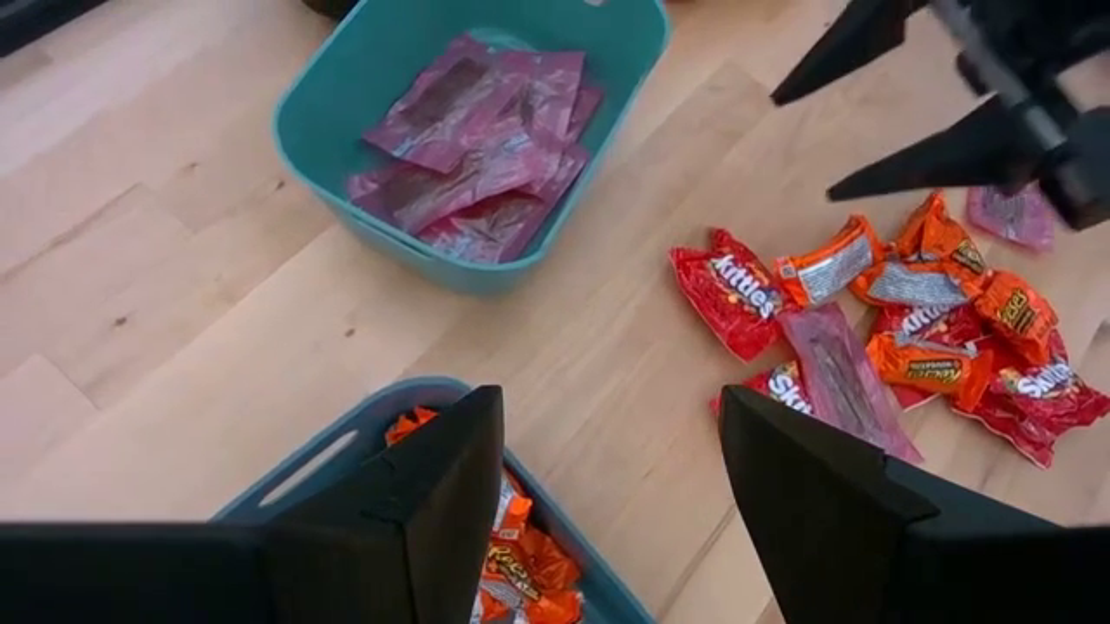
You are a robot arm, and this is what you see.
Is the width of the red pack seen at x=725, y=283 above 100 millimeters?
No

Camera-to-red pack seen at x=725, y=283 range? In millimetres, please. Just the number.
349

